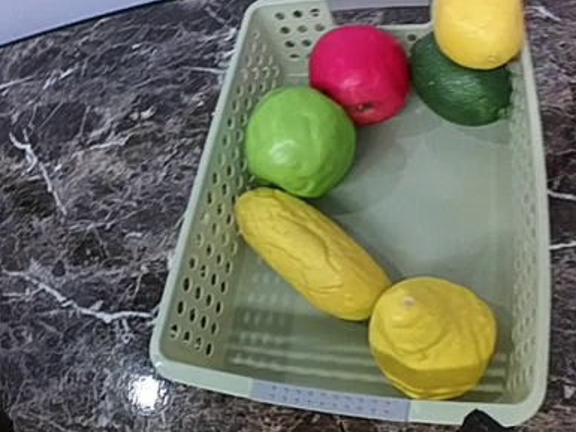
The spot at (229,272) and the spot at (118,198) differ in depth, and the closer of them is the spot at (229,272).
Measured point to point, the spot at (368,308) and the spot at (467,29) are 18.0 centimeters apart.
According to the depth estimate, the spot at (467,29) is 28.2 centimeters from the camera.
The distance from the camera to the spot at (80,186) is 46.1 centimeters.
